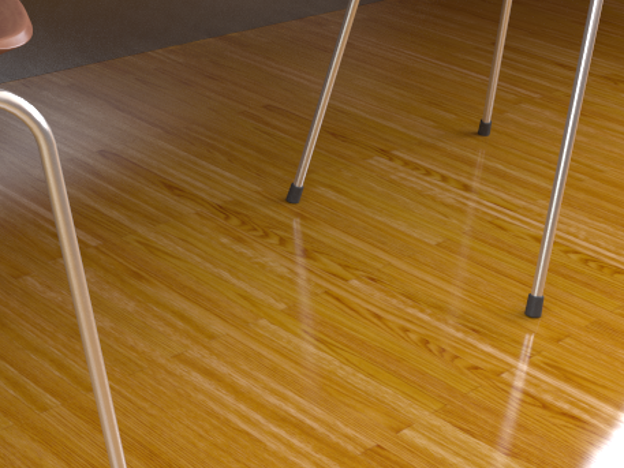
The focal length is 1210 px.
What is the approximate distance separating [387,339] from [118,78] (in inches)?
32.8

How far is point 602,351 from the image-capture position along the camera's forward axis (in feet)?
4.17

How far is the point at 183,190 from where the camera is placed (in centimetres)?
154

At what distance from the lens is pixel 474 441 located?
3.61ft

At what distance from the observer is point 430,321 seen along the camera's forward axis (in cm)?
129

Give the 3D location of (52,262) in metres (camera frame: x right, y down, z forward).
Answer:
(-0.29, 0.03, 1.33)

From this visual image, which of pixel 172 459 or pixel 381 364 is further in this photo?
pixel 381 364

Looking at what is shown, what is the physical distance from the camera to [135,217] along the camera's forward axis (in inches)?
57.2

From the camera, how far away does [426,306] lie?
1322mm

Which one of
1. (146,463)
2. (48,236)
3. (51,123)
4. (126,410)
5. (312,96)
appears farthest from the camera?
(312,96)

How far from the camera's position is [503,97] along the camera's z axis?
6.50ft

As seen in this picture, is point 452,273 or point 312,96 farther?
point 312,96

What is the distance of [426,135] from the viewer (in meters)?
1.79

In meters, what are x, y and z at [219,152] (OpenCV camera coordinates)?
(-0.13, -0.11, 1.67)

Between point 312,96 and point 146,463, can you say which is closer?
point 146,463

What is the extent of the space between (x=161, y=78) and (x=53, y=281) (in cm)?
70

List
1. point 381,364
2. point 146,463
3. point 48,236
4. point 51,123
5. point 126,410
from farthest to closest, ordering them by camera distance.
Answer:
point 51,123 → point 48,236 → point 381,364 → point 126,410 → point 146,463

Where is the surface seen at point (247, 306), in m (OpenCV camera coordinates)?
(-0.07, 0.08, 1.28)

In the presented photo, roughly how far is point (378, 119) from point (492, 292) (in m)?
0.54

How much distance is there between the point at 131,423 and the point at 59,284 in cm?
27

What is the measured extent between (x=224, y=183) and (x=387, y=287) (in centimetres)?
32

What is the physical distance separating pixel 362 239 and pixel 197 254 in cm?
21

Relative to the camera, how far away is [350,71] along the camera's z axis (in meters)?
2.03
